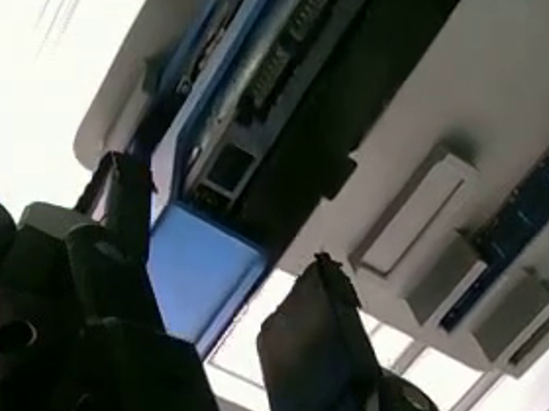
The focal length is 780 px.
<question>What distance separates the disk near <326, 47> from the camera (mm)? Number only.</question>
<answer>134</answer>
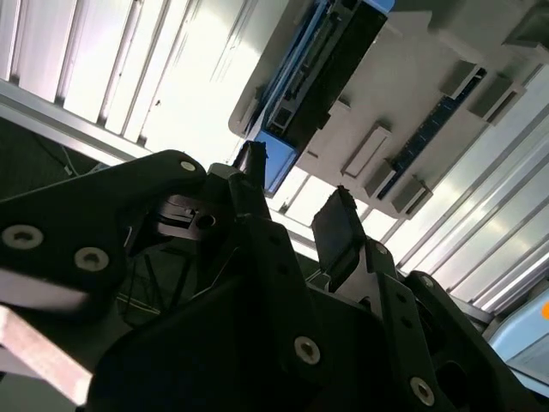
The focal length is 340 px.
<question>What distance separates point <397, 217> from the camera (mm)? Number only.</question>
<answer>362</answer>
